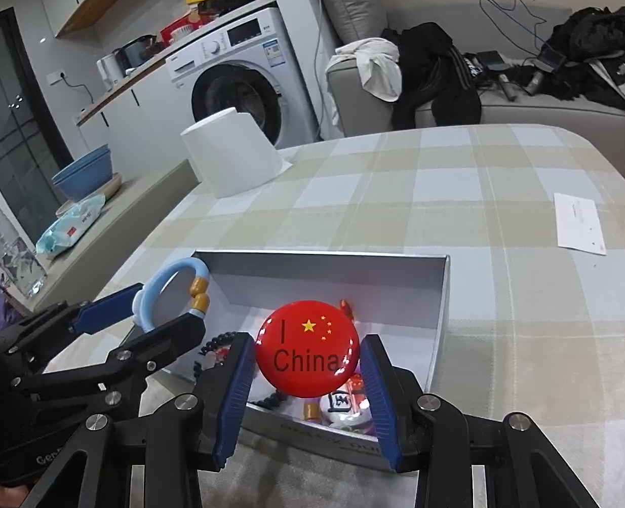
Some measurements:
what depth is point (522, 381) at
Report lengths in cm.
13.8

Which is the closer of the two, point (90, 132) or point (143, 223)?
point (143, 223)

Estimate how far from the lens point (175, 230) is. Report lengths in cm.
43.4

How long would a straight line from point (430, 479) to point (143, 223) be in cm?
54.9

